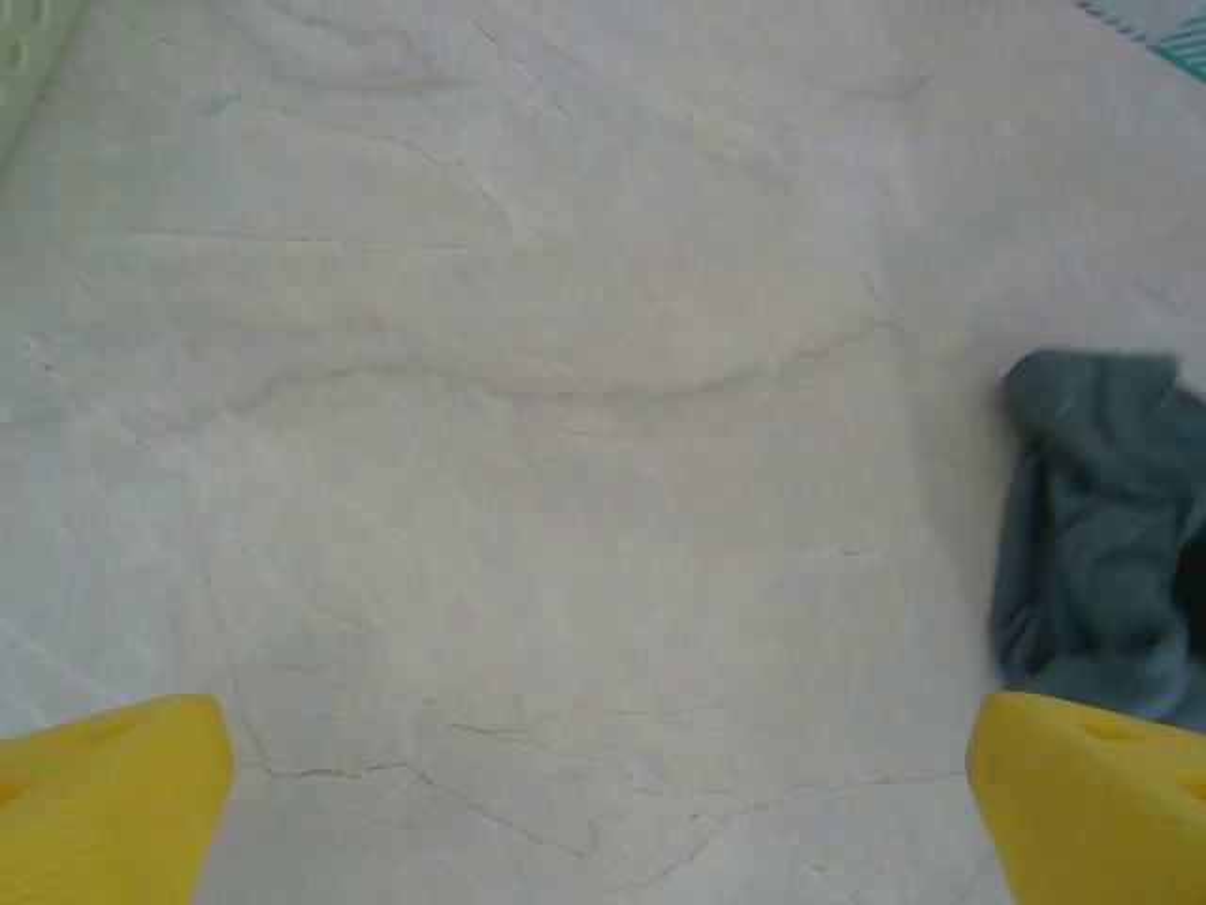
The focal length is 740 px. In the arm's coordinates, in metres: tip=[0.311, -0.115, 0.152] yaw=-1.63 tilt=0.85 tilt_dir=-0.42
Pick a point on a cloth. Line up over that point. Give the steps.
Cloth: pixel (1099, 594)
Going straight down, the gripper lands at: (419, 717)
Offset right in the picture ≈ 0.238 m
Offset up in the picture ≈ 0.040 m
Picture right, in the arm's axes = (cos(yaw), sin(yaw)) = (cos(-1.63), sin(-1.63)) = (-0.059, -0.998)
Picture up, in the arm's axes = (-sin(yaw), cos(yaw)) = (0.998, -0.059)
Move = offset right * picture right + offset up * picture up = 0.238 * (-0.059, -0.998) + 0.040 * (0.998, -0.059) = (0.026, -0.240) m
Target = tip + move = (0.311, -0.115) + (0.026, -0.240) = (0.337, -0.355) m
Length of the move = sqrt(0.026^2 + (-0.240)^2) = 0.241 m
Already lined up (within 0.02 m)? 0.241 >= 0.02, so no
